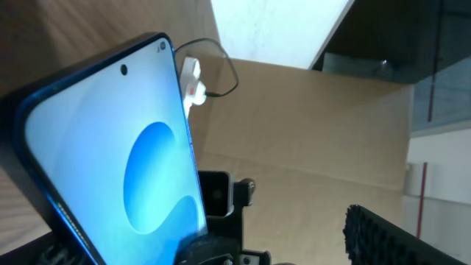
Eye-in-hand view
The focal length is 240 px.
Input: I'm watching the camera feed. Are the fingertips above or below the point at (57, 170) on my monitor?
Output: Below.
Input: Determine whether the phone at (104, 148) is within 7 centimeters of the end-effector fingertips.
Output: Yes.
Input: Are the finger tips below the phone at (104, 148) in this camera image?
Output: Yes.
